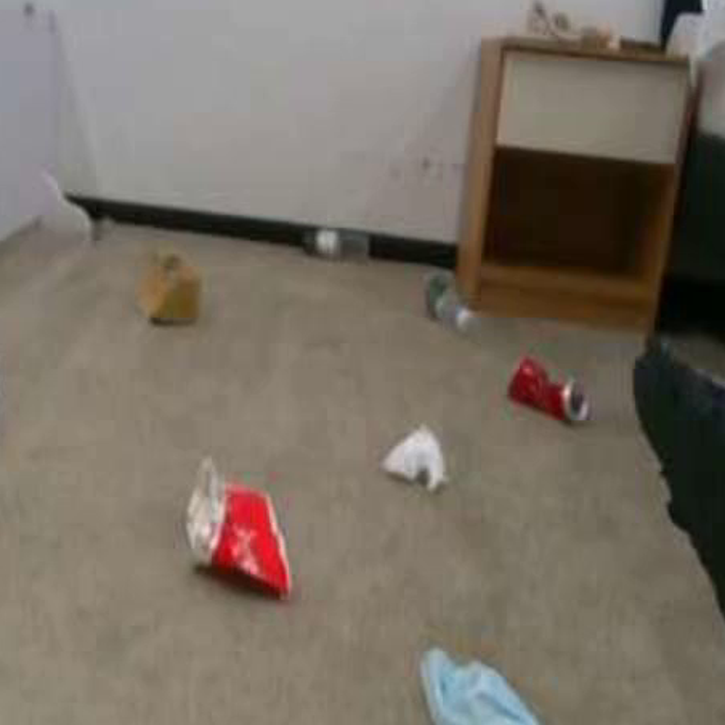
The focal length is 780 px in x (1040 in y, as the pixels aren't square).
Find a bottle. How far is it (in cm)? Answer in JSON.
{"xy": [445, 307], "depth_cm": 160.9}
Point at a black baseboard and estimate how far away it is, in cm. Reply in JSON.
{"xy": [392, 247], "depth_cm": 201.2}
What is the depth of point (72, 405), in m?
1.160
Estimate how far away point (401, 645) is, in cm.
76.4
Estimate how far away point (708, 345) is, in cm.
160.6
